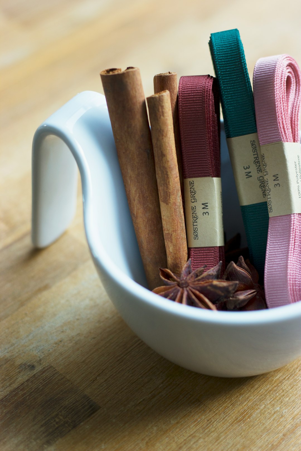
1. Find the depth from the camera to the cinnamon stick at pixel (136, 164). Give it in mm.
224 mm
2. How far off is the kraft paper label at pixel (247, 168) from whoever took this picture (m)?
0.231 m
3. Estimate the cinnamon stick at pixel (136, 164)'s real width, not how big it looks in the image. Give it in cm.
1.0 cm
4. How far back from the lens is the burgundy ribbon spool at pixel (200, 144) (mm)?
227 mm
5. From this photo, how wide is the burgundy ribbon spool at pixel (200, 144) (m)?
0.012 m
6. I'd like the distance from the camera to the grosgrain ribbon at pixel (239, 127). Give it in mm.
230 mm
